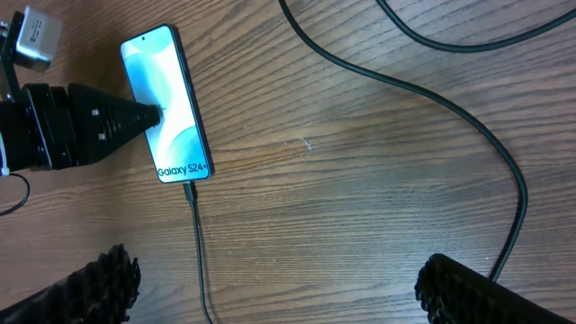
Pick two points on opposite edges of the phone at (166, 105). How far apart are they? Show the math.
Physical size ~ 15.7 cm
Opposite edges: (146, 31), (188, 180)
Size in pixels = sqrt((188 - 146)**2 + (180 - 31)**2) = 155 px
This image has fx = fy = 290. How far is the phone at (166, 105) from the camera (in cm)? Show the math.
Depth = focal length * physical size / size in pixels = 290 * 15.7 / 155 = 29.4 cm
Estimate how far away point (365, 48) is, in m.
0.230
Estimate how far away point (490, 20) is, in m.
0.198
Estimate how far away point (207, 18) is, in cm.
27.1
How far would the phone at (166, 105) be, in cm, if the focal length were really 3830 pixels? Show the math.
Depth = focal length * physical size / size in pixels = 3830 * 15.7 / 155 = 387.9 cm
